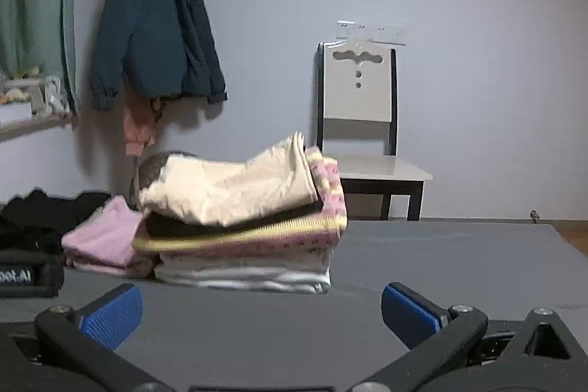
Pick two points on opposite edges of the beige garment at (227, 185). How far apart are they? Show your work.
True span ≈ 19.8 cm
Edge pixels: (140, 201), (310, 171)
Apparent span = √((310 − 140)² + (201 − 171)²) = 173 px
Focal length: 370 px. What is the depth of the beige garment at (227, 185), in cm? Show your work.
Distance from the camera = focal length × true span ÷ apparent span = 370 × 19.8 ÷ 173 = 42.3 cm
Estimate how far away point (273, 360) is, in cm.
32.4
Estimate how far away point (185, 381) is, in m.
0.292
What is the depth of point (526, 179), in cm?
161.3
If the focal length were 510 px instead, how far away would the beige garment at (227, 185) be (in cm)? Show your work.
Distance from the camera = focal length × true span ÷ apparent span = 510 × 19.8 ÷ 173 = 58.4 cm
